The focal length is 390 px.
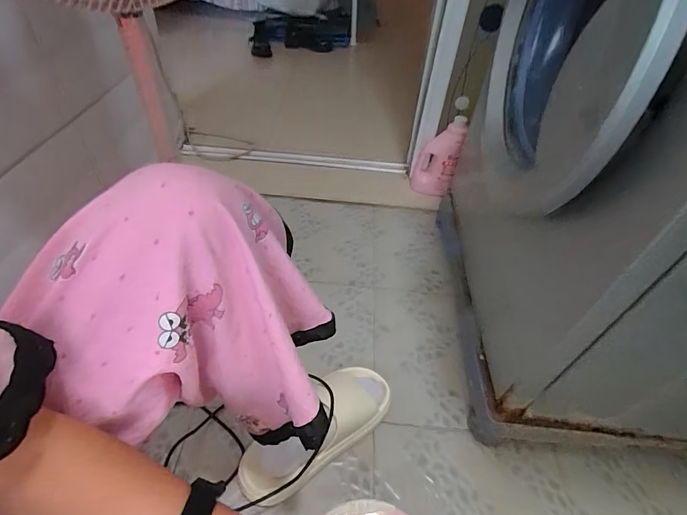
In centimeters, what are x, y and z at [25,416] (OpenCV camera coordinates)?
(-18.7, 9.4, 22.9)

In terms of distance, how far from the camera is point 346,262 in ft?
3.095

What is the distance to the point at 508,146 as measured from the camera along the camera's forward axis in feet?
2.126

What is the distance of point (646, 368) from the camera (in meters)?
0.472

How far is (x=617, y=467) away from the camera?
63.5cm

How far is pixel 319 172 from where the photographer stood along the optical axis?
1270 millimetres

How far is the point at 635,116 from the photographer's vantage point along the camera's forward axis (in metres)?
0.328

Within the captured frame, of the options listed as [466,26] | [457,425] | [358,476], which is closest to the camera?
[358,476]

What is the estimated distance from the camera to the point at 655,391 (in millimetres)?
510

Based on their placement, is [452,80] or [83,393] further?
[452,80]

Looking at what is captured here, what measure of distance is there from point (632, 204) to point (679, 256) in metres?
0.102

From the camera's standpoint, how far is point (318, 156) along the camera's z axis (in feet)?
4.162

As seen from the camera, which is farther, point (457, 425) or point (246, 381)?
point (457, 425)

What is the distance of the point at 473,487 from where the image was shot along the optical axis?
617mm

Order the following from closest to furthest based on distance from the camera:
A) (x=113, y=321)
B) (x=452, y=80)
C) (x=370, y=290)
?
(x=113, y=321) → (x=370, y=290) → (x=452, y=80)

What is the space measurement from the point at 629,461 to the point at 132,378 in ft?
2.482

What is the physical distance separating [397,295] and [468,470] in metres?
0.361

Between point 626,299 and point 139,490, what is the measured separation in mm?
460

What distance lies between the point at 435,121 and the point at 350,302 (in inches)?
30.53

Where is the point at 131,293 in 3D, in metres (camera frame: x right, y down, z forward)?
(-0.153, 0.026, 0.281)

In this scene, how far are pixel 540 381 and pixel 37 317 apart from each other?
55.7cm

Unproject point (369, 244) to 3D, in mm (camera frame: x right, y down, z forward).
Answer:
(67, -33, 1011)

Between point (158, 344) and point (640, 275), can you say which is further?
point (640, 275)
